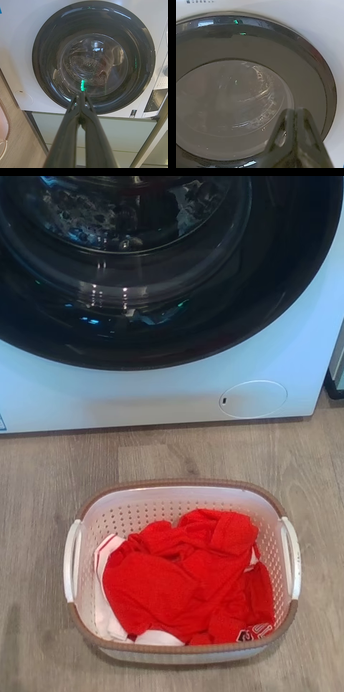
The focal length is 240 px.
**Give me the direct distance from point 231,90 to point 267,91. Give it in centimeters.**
8.6

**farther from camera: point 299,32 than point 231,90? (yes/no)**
No

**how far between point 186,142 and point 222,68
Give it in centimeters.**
22.0

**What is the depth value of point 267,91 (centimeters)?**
58.0

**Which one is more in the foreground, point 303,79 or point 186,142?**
point 303,79

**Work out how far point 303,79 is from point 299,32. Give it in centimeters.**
10.3

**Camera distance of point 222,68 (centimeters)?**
52.7

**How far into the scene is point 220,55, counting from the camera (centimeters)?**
46.9

